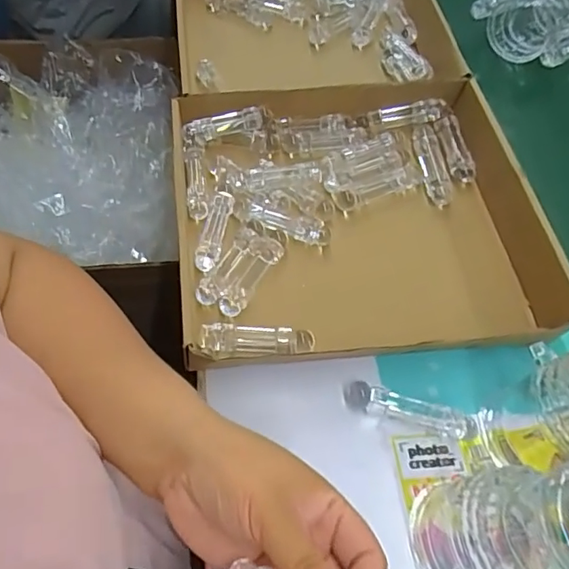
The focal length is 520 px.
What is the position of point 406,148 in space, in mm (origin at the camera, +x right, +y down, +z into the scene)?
(123, -141, 542)

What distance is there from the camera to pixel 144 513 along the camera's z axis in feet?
1.388

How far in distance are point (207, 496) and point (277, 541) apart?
4.1 centimetres

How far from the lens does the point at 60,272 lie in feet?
1.163

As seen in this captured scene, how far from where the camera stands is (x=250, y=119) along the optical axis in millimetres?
518

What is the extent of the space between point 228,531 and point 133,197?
0.537 meters

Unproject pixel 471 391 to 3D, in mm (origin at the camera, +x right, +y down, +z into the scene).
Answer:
(150, 85, 463)

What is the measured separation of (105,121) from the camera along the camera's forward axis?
0.696 metres

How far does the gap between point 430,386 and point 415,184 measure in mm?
200

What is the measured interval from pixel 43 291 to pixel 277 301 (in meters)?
0.233

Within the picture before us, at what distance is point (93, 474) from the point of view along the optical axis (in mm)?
273

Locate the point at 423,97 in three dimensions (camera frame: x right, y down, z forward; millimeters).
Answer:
(145, -199, 556)

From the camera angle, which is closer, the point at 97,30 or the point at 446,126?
the point at 446,126

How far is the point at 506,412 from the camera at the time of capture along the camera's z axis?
45.3 centimetres

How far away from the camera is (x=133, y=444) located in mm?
285

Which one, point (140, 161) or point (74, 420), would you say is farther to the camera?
point (140, 161)

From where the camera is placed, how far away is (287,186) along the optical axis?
19.73 inches

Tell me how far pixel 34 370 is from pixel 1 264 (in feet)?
0.373

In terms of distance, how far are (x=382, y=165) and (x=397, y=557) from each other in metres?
0.340

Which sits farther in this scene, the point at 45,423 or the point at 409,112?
the point at 409,112

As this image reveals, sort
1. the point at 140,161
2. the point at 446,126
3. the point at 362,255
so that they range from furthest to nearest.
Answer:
the point at 140,161 → the point at 446,126 → the point at 362,255

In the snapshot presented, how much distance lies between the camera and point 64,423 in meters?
0.274

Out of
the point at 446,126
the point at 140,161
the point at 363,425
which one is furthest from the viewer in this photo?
the point at 140,161
